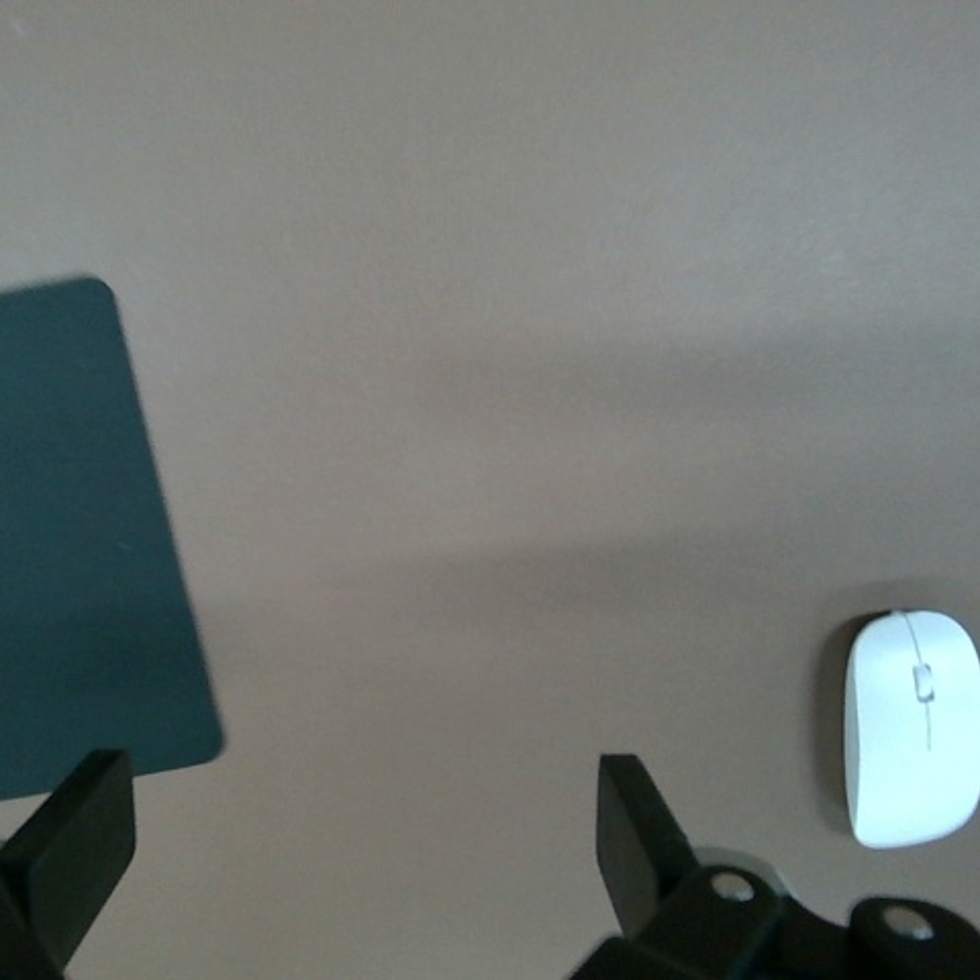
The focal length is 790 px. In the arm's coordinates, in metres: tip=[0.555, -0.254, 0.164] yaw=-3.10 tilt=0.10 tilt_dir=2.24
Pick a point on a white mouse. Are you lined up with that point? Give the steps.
White mouse: at (913, 695)
Spot straight below the gripper: (367, 580)
Gap right in the picture ≈ 0.231 m
Gap up in the picture ≈ -0.054 m
Picture right, in the arm's axes = (cos(yaw), sin(yaw)) = (cos(-3.10), sin(-3.10)) = (-0.999, -0.042)
Picture up, in the arm's axes = (-sin(yaw), cos(yaw)) = (0.042, -0.999)
Move = gap right × picture right + gap up × picture up = 0.231 × (-0.999, -0.042) + (-0.054) × (0.042, -0.999) = (-0.233, 0.044) m
Goal = tip + move = (0.555, -0.254) + (-0.233, 0.044) = (0.322, -0.210) m
Length of the move = √((-0.233)² + 0.044²) = 0.237 m
Lined up (within 0.02 m)? 0.237 ≥ 0.02, so no
